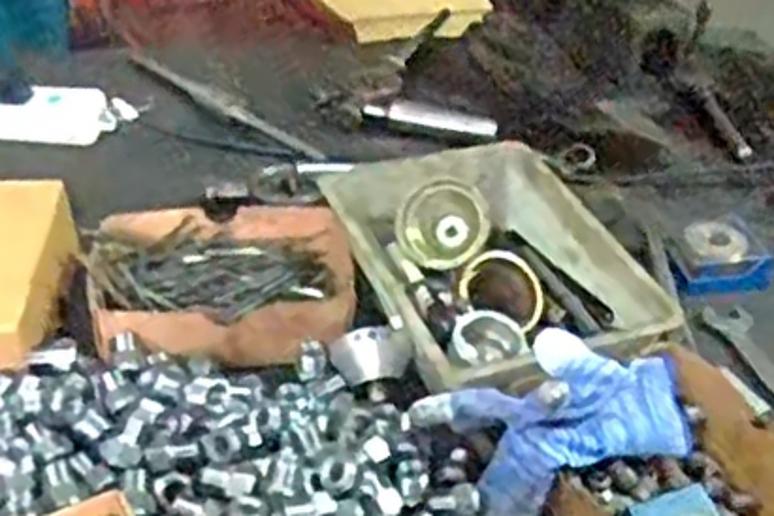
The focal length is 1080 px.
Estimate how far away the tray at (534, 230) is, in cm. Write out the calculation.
Endpoints: (317, 181), (680, 336)
True size ≈ 27.9 cm
Apparent size = √((680 - 317)² + (336 - 181)²) = 395 px
Distance from the camera = focal length × true size / apparent size = 1080 × 27.9 / 395 = 76.3 cm
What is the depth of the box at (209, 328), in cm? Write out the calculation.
Endpoints: (87, 290), (355, 285)
True size ≈ 18.4 cm
Apparent size = √((355 - 87)² + (290 - 285)²) = 268 px
Distance from the camera = focal length × true size / apparent size = 1080 × 18.4 / 268 = 74.1 cm
